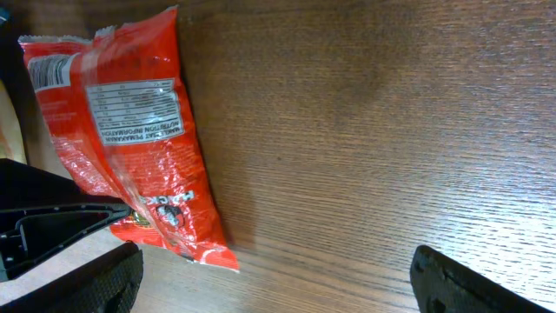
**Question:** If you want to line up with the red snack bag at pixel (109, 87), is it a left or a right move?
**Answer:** With the gripper as reference, the red snack bag at pixel (109, 87) sits to the left.

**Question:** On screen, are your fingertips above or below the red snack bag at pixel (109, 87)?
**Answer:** In the picture, the fingertips are below the red snack bag at pixel (109, 87).

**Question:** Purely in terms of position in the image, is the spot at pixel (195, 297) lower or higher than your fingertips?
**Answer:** In the image, the spot at pixel (195, 297) appears lower than the fingertips.

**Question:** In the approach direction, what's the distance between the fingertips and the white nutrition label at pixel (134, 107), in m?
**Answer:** The fingertips would draw level with the white nutrition label at pixel (134, 107) after a forward move of 0.075 m.

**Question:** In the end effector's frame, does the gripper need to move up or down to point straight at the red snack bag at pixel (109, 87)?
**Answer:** For pointing at the red snack bag at pixel (109, 87), the required vertical shift in the gripper's own frame is up.

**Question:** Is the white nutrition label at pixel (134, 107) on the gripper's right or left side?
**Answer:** To center on the white nutrition label at pixel (134, 107), the arm must translate left.

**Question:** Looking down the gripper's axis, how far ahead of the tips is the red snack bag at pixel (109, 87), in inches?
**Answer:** The red snack bag at pixel (109, 87) lies ahead of the gripper tips, along the gripper axis, by 3.0 in.

